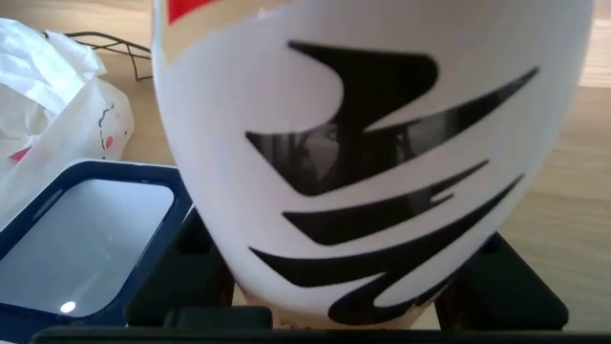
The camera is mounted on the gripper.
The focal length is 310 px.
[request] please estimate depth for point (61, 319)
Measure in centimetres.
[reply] About 13.4 cm.
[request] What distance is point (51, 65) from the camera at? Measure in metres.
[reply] About 0.304 m.
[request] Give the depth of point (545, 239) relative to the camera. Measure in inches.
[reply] About 10.1 in.
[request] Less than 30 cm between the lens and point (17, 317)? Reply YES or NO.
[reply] YES.
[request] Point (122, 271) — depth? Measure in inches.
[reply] About 5.9 in.
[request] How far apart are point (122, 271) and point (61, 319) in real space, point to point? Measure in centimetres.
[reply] About 2.8 cm.
